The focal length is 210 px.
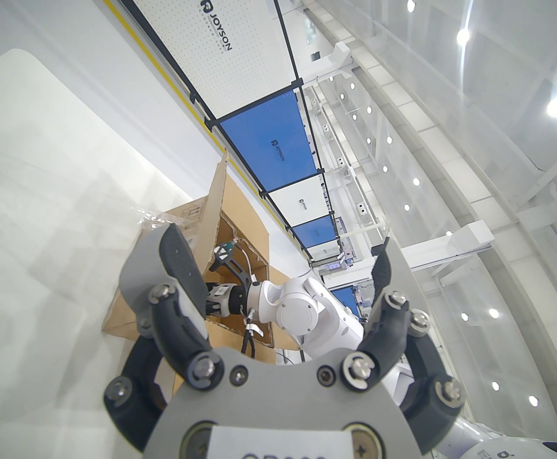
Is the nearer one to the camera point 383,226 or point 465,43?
point 465,43

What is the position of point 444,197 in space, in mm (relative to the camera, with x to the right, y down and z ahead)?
(3759, -765, 4741)

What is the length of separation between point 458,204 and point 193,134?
5.34 meters

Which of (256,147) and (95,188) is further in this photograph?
(256,147)

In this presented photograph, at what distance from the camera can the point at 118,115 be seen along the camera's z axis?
3.946ft

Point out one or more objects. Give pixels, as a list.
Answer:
- box [216, 204]

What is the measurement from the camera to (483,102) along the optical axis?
3261 millimetres

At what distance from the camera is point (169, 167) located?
60.40 inches

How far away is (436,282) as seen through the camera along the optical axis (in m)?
5.70

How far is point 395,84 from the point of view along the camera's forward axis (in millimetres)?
5059

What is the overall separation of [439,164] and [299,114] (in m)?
3.79

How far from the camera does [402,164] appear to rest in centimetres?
552.0

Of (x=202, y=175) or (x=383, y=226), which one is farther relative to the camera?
(x=383, y=226)

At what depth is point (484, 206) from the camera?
152.70 inches

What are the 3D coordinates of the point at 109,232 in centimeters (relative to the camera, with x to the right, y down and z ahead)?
(-31.3, 0.5, 36.0)

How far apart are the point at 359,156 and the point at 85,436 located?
7.58 meters

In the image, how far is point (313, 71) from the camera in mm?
5626

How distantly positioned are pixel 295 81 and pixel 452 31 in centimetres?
361.6
